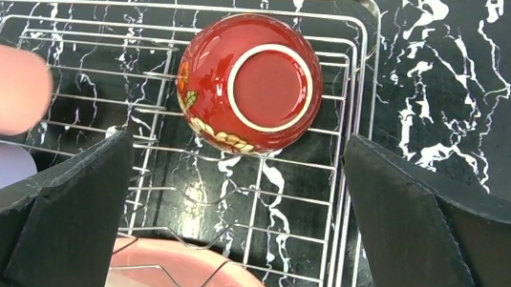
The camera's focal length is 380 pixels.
**Suppose the image is mirrored across its horizontal midline. Is the dish rack @ 111,38 then left or right of centre?
1: right 2: left**
2

**Would a gripper entering from the right border of the photo reach the dish rack @ 111,38 sooner than one entering from the left border?
1: yes 2: no**
2

